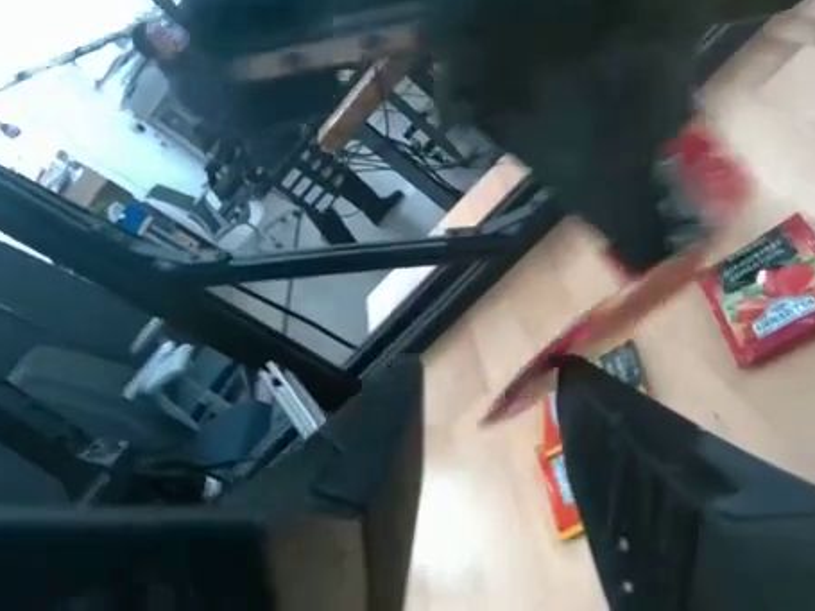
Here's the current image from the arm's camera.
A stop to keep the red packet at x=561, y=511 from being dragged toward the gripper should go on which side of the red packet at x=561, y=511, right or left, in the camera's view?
Left
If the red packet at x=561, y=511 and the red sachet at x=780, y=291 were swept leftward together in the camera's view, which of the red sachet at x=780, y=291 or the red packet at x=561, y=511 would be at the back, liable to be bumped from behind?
The red sachet
